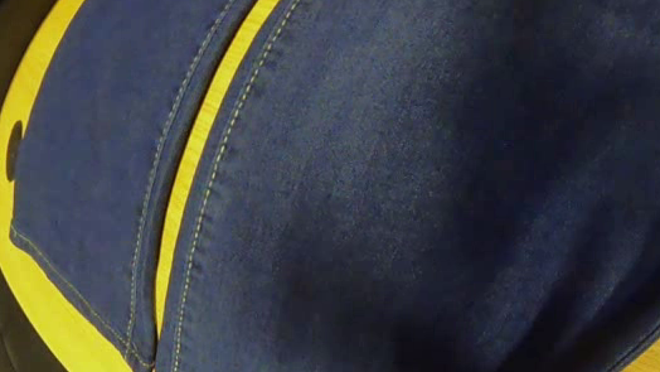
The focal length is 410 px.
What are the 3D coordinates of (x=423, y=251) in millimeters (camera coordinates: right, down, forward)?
(30, 24, 123)

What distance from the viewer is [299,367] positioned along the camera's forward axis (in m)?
0.145

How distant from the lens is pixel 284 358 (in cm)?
14.8

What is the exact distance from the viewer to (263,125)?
0.150 metres

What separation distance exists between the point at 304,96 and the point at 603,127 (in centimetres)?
10.0

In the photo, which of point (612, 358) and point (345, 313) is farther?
point (345, 313)

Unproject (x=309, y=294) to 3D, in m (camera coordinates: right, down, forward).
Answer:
(-0.009, 0.043, 0.142)

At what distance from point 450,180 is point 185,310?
13.3 centimetres

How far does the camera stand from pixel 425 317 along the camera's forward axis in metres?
0.123

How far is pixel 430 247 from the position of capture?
12.2cm

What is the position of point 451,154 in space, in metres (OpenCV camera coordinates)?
(0.037, -0.011, 0.120)

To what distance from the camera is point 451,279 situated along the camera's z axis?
119mm

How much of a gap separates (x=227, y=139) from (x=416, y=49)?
7.9cm

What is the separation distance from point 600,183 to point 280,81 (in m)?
0.117

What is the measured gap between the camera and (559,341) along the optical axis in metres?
0.104

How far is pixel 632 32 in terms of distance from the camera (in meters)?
0.093

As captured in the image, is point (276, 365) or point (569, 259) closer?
point (569, 259)

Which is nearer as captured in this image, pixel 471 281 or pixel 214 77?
pixel 471 281

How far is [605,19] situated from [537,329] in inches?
4.70

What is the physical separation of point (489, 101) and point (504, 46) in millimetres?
22

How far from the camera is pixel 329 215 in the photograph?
138 mm
